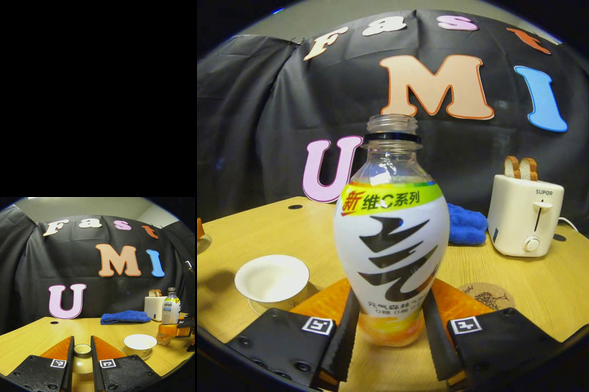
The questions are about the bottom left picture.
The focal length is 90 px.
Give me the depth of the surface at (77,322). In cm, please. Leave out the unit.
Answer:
54.8
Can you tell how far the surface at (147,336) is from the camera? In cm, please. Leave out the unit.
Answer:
20.0
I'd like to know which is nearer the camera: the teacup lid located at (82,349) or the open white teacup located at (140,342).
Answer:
teacup lid
